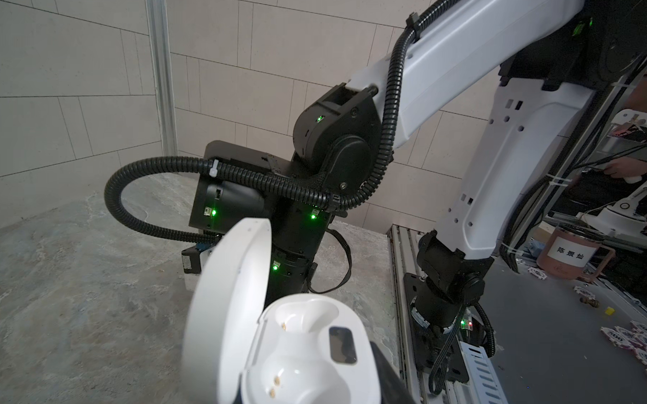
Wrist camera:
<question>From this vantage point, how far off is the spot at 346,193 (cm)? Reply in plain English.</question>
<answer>Along the camera's viewing axis, the spot at 346,193 is 20.6cm out.</answer>
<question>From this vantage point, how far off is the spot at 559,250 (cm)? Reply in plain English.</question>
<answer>Along the camera's viewing axis, the spot at 559,250 is 61.6cm out.</answer>
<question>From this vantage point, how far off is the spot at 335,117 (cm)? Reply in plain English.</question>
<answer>Along the camera's viewing axis, the spot at 335,117 is 19.3cm out.</answer>
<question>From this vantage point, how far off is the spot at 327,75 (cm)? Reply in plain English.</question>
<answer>Along the camera's viewing axis, the spot at 327,75 is 60.6cm out.</answer>
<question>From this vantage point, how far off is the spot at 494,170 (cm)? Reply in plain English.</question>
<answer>Along the camera's viewing axis, the spot at 494,170 is 28.8cm out.</answer>
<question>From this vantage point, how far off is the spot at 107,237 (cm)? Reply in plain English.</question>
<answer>Along the camera's viewing axis, the spot at 107,237 is 44.2cm out.</answer>
